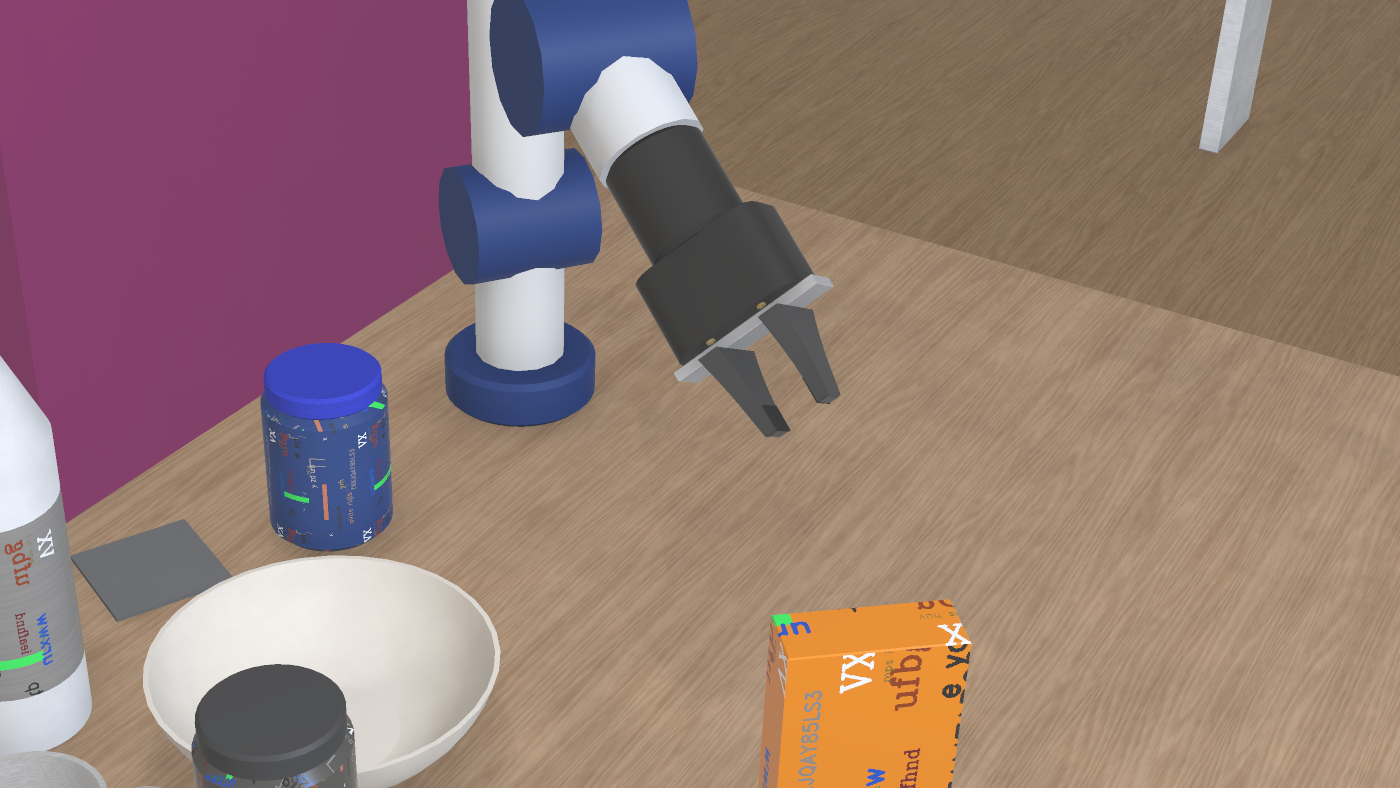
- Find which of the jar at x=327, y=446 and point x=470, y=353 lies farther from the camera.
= point x=470, y=353
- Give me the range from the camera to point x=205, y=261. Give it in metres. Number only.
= 2.15
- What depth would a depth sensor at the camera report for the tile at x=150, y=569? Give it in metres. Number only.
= 1.27
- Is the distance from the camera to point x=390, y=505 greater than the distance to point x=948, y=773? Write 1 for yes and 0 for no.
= 1
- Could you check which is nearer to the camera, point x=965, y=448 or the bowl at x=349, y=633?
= bowl at x=349, y=633
